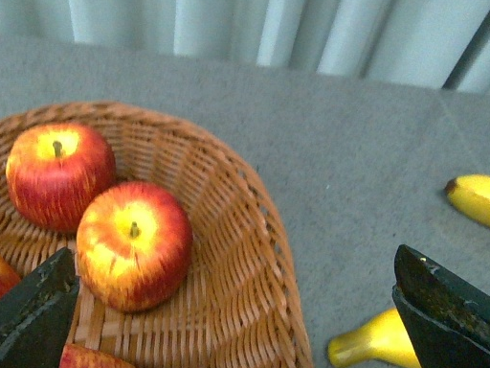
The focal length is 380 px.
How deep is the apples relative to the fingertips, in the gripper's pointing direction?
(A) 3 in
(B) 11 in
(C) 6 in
A
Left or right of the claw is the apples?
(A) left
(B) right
A
